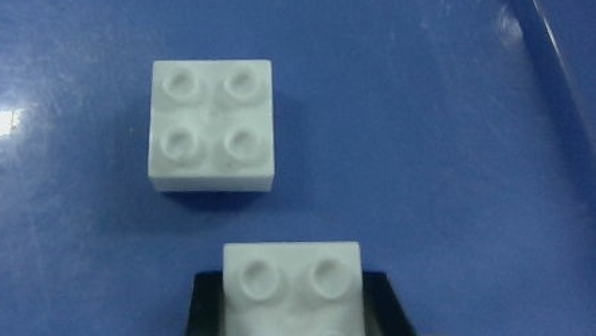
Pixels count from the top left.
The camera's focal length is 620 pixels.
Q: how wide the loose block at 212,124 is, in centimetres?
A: 3.2 cm
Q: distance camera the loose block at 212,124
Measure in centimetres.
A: 16.2 cm
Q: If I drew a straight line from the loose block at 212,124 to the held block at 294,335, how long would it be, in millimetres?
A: 55 mm
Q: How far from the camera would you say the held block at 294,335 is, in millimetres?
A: 139 mm
